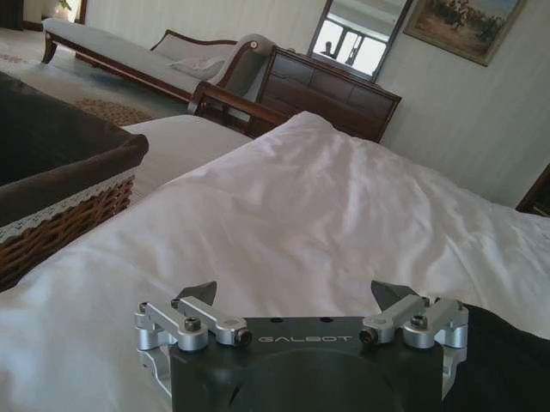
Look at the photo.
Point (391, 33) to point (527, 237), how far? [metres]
2.54 meters.
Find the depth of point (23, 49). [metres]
3.05 meters.
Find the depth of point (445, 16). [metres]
2.87 meters.
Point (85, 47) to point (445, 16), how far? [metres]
3.04 meters.
